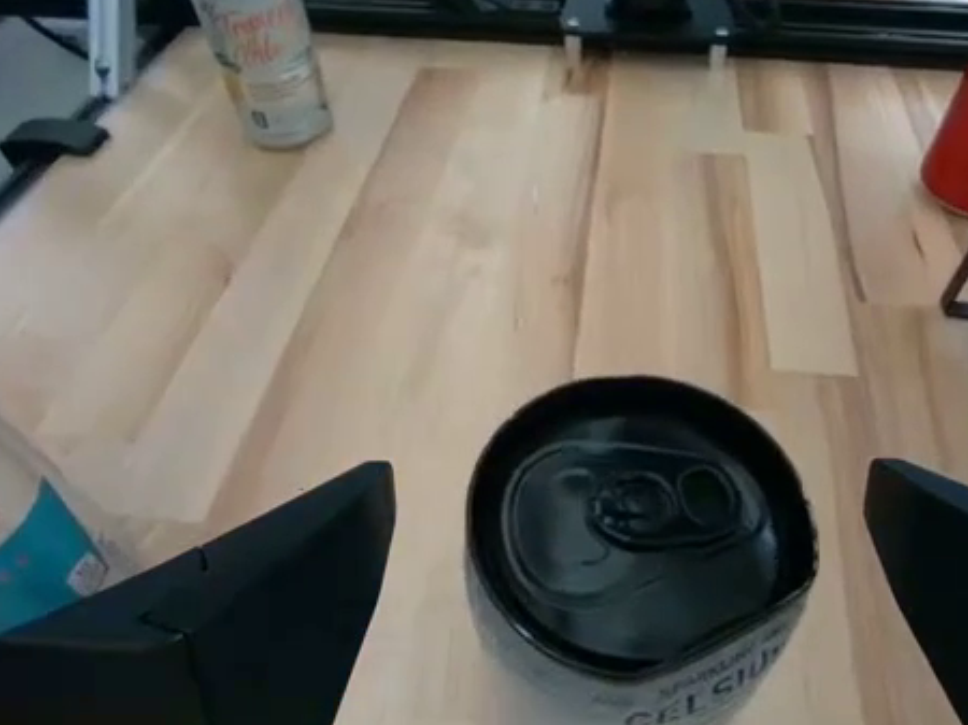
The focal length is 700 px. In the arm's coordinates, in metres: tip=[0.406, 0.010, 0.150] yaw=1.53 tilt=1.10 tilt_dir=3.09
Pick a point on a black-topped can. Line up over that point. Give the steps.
Black-topped can: at (639, 538)
Where the gripper would land: (640, 497)
Error right in the image ≈ -0.001 m
Error up in the image ≈ -0.007 m
Image right, in the arm's axes = (cos(yaw), sin(yaw)) = (cos(1.53), sin(1.53)) = (0.041, 0.999)
Image up, in the arm's axes = (-sin(yaw), cos(yaw)) = (-0.999, 0.041)
Move = error right × image right + error up × image up = -0.001 × (0.041, 0.999) + (-0.007) × (-0.999, 0.041) = (0.007, -0.001) m
Goal = tip + move = (0.406, 0.010) + (0.007, -0.001) = (0.413, 0.009) m
Distance to move = √(0.007² + (-0.001)²) = 0.007 m
Already lined up (within 0.02 m)? 0.007 < 0.02, so yes
